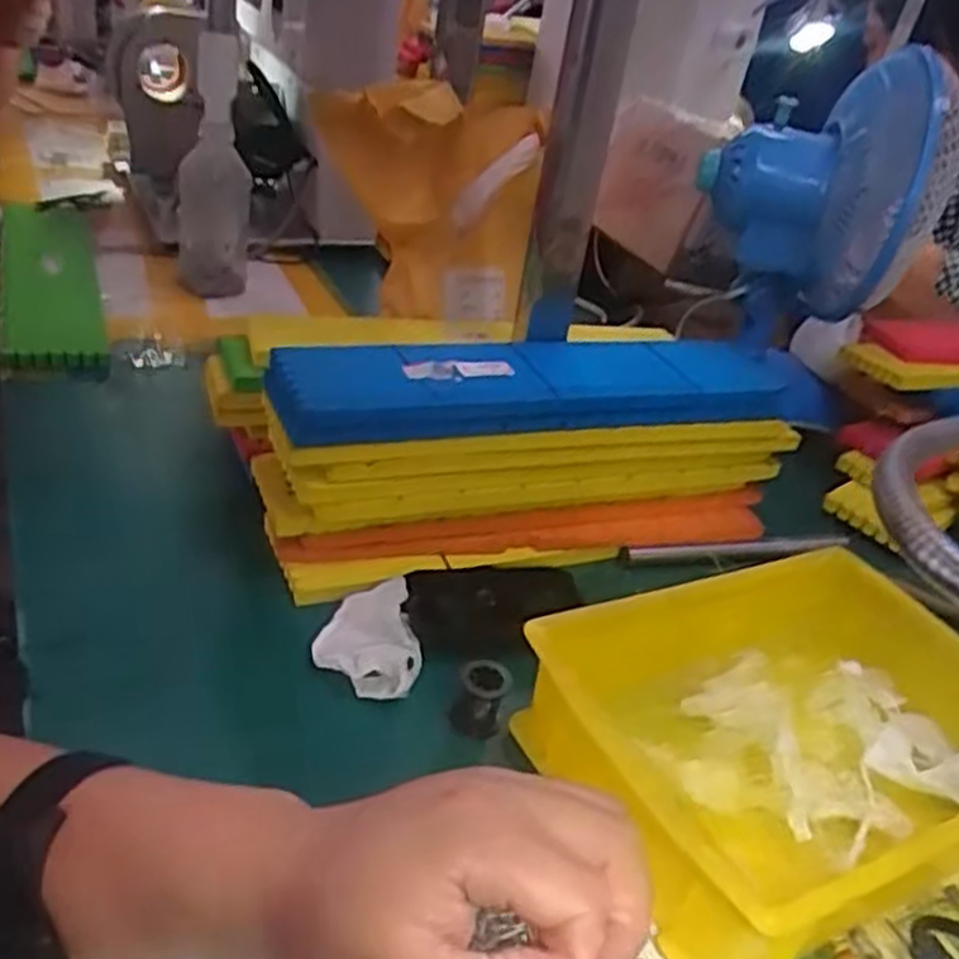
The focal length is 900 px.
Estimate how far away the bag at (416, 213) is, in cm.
72.9
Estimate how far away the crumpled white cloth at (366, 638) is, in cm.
50.3
